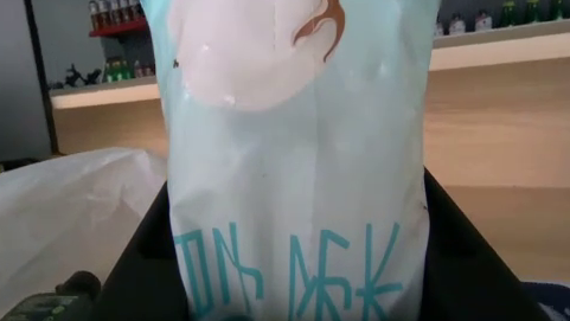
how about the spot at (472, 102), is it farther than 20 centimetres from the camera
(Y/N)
Y

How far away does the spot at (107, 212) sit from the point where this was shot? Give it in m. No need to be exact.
0.33 metres

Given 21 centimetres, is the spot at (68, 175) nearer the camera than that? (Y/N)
N

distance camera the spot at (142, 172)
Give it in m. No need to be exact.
0.32 metres

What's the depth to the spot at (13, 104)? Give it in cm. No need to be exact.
55 centimetres

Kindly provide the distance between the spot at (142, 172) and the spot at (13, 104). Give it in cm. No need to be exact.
37 centimetres

